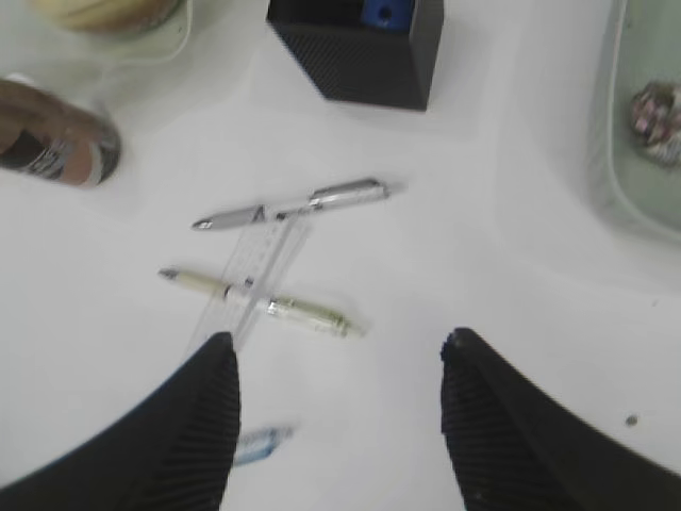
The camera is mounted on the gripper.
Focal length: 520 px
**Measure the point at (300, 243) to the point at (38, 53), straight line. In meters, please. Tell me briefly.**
0.241 meters

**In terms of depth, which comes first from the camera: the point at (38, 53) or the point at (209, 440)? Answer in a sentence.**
The closer one is the point at (209, 440).

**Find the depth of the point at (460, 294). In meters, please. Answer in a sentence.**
It's about 0.327 meters away.

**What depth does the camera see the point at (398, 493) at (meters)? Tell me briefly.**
Estimated at 0.326 meters.

